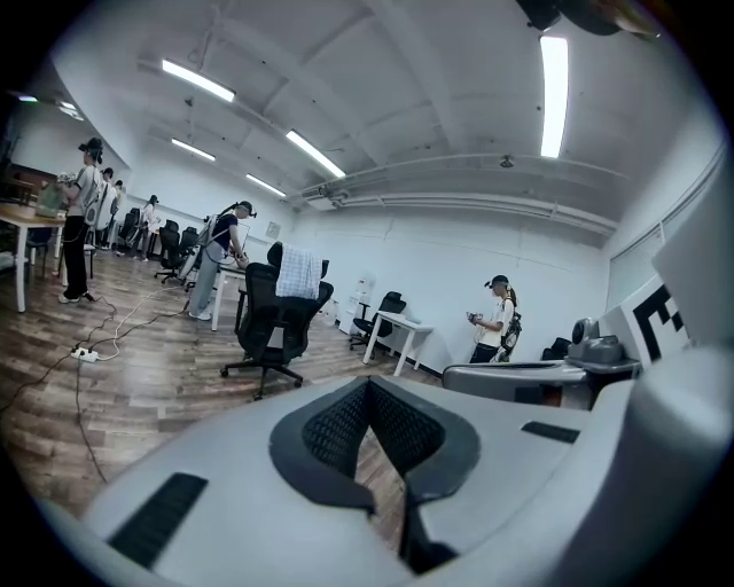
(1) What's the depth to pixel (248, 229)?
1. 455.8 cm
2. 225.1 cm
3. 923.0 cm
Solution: 1
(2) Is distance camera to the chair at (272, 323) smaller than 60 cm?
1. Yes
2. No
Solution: 2
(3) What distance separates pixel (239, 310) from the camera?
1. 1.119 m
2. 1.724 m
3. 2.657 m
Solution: 1
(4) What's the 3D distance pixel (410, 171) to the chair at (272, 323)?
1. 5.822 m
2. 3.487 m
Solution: 2
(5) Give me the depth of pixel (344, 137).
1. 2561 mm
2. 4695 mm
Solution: 1
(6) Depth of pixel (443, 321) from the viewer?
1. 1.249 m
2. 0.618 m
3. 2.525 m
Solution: 3
